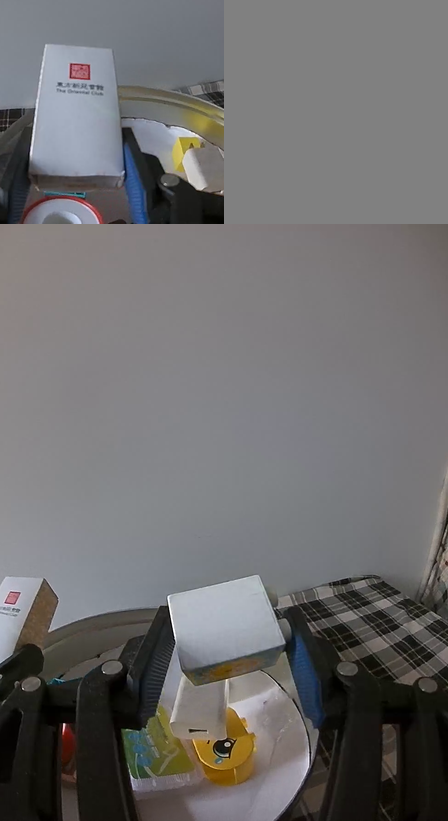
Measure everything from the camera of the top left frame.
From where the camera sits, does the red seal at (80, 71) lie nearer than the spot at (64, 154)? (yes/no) no
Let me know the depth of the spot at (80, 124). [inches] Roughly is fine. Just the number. 4
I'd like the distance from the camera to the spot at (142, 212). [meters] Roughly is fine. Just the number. 0.08
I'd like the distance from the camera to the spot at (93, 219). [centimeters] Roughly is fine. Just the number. 15
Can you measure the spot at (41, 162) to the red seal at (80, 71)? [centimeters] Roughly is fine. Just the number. 5
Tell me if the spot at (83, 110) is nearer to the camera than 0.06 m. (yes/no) no
